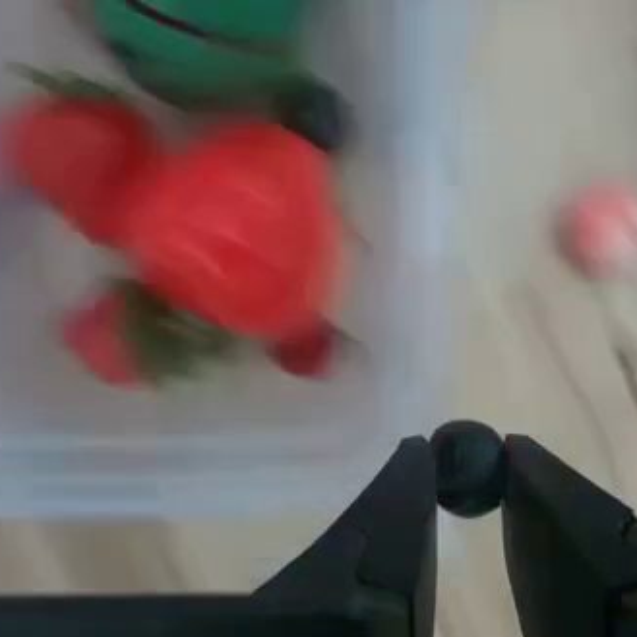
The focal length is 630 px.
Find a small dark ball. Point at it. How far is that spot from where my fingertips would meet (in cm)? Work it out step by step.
Where the fingertips would meet: pixel (467, 458), depth ≈ 10.9 cm
Small dark ball: pixel (467, 444), depth ≈ 9.9 cm
Ahead = object depth - fingertip depth = 9.9 - 10.9 = -1.0 cm
Right of the fingertips ≈ -0.1 cm
Down from the fingertips ≈ -0.4 cm
Total distance = √(ahead² + right² + down²) = √((-1.0)² + (-0.1)² + (-0.4)²) = 1.1 cm
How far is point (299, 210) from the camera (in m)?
0.153
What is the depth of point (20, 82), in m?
0.192
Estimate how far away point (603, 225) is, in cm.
21.1
